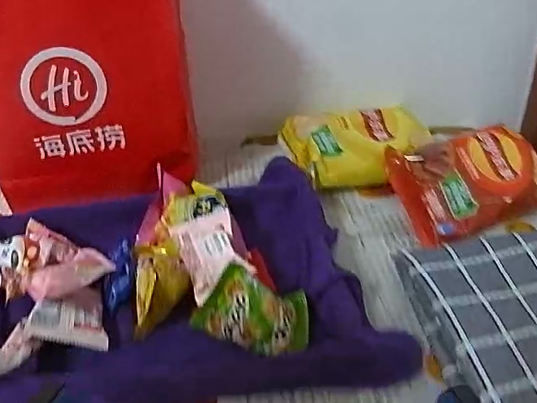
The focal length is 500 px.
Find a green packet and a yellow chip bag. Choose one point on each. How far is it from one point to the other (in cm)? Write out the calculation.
Green packet: pixel (240, 311), depth ~ 37.0 cm
Yellow chip bag: pixel (339, 149), depth ~ 51.5 cm
Offset across the image ~ 18.2 cm
Depth offset = 51.5 - 37.0 = 14.5 cm
Straight-line distance = sqrt(offset across the image**2 + depth offset**2) = sqrt(18.2**2 + 14.5**2) = 23.3 cm
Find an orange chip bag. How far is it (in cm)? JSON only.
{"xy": [457, 186], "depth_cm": 46.2}
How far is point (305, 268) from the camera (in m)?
0.429
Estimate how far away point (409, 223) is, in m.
0.500
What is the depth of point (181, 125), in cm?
48.2
